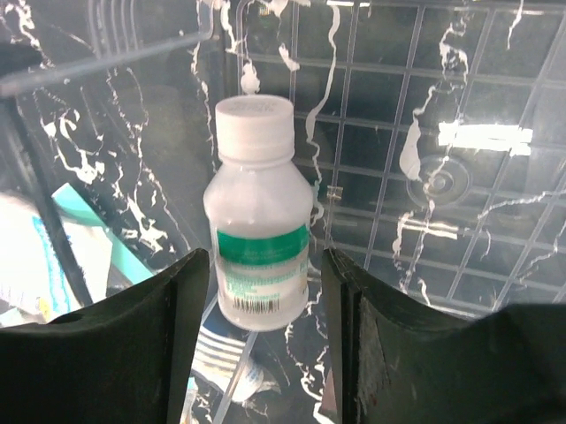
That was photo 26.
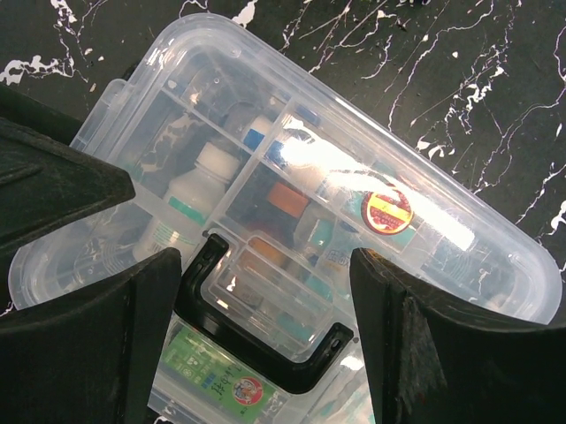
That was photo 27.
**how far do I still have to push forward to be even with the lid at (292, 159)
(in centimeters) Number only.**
3.5

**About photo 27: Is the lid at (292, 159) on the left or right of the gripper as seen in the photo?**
right

